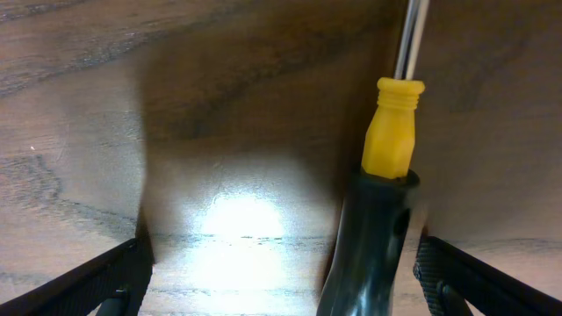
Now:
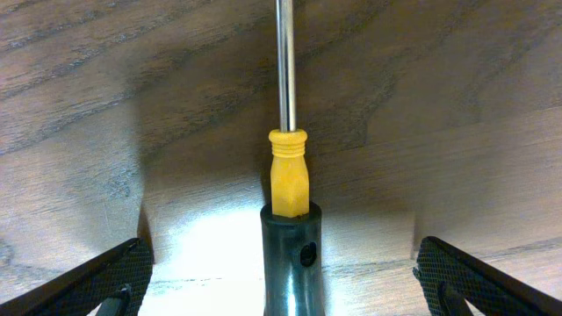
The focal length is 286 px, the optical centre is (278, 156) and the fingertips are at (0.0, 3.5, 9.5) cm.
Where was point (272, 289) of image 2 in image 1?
[351, 254]
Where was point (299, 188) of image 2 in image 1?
[406, 147]
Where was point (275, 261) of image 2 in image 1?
[362, 224]
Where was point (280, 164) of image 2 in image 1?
[386, 117]
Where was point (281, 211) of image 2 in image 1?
[379, 170]
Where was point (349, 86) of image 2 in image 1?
[473, 37]
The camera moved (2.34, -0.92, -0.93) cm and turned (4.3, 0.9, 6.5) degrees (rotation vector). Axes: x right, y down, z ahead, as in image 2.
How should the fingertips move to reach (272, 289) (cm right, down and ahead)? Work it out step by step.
In image 1: (351, 254)
Lens distortion: small
With the camera's turn undone = (351, 254) rotated by (-4.3, -0.9, -6.5) degrees = (360, 269)
Shift in x = 360 - 272 = 88 px
Pixels from centre = 360 - 278 = 82 px
Depth = (focal length * move right - pixels from centre * move ahead) / shift = (286 * 2.34 - 82 * (-0.93)) / 88 = (669.24 - (-76.26)) / 88 = 745.5 / 88 = 8.5 cm
Right of the camera = (x - centre x) * depth / focal length = (272 - 278) * 8.5 / 286 = -0.2 cm
Down from the camera = (y - centre y) * depth / focal length = (289 - 156) * 8.5 / 286 = 4.0 cm
From the fingertips = (right, down, depth) - fingertips = (-0.2, 4.0, 8.5) - (0.0, 3.5, 9.5) = (-0.2, 0.5, -1.0) cm
Between the fingers? yes
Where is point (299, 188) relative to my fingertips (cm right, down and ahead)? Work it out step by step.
In image 1: (406, 147)
Lens distortion: small
With the camera's turn undone = (406, 147) rotated by (-4.3, -0.9, -6.5) degrees = (400, 154)
Shift in x = 400 - 299 = 101 px
Pixels from centre = 400 - 278 = 122 px
Depth = (focal length * move right - pixels from centre * move ahead) / shift = (286 * 2.34 - 122 * (-0.93)) / 101 = (669.24 - (-113.46)) / 101 = 782.7 / 101 = 7.7 cm
Right of the camera = (x - centre x) * depth / focal length = (299 - 278) * 7.7 / 286 = 0.6 cm
Down from the camera = (y - centre y) * depth / focal length = (188 - 156) * 7.7 / 286 = 0.9 cm
From the fingertips = (right, down, depth) - fingertips = (0.6, 0.9, 7.7) - (0.0, 3.5, 9.5) = (0.6, -2.6, -1.8) cm
Between the fingers? no
